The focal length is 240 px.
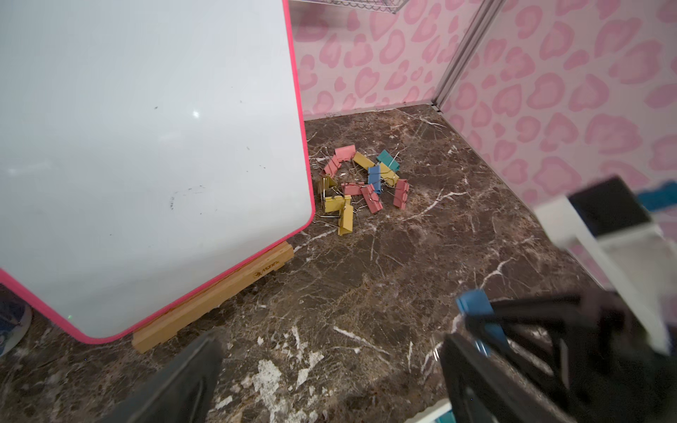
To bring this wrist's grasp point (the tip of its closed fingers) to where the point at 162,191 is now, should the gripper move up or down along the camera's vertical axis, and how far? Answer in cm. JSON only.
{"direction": "up", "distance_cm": 6.6}

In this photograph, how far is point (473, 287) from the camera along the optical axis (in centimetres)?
41.4

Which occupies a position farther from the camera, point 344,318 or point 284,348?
point 344,318

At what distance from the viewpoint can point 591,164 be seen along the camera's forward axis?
0.505 meters

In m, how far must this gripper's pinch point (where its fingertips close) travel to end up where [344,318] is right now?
0.269

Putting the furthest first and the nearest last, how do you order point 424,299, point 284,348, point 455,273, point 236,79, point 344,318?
point 455,273 > point 424,299 > point 344,318 > point 284,348 > point 236,79

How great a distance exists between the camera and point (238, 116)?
0.233 metres

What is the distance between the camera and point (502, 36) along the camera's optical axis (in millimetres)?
581

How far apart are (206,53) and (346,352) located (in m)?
0.352

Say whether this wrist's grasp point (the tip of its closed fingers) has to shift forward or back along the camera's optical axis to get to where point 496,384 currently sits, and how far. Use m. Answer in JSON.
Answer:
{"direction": "back", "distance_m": 0.025}

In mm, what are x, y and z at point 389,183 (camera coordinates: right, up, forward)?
(124, 53, 498)

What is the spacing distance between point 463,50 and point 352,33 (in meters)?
0.354

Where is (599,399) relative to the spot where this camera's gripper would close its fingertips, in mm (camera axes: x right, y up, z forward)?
(160, -55, 45)

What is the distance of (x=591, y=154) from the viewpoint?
50.3 centimetres

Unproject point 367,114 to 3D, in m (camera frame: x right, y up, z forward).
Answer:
(0.096, 0.238, 0.626)

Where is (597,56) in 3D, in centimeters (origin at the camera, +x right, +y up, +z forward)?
(51.7, 28.0, 45.9)

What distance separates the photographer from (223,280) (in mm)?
293

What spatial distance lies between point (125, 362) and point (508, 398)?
14.71 inches

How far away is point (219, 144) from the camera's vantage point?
232mm

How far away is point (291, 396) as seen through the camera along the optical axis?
286 millimetres

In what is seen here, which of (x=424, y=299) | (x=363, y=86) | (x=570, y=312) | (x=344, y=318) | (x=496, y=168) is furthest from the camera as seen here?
(x=496, y=168)

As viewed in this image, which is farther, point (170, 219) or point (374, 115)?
point (374, 115)

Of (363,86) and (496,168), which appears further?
(496,168)

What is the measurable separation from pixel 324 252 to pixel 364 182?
0.177 meters

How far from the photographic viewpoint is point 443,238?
0.458m

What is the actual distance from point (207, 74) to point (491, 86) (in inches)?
28.30

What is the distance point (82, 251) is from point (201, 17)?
20.5 centimetres
